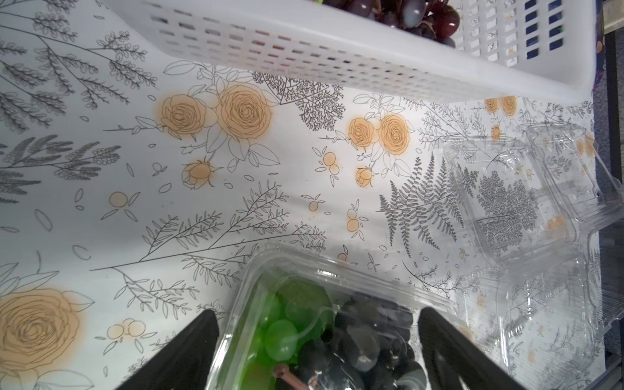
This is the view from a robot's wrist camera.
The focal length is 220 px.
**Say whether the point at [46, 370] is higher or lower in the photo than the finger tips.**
lower

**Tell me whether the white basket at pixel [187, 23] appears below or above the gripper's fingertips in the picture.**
above

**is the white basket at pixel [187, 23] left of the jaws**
yep

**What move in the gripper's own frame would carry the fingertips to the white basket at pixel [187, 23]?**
2.2 in left / 4.2 in up / 2.1 in forward

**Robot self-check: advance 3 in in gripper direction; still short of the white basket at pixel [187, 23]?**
nope

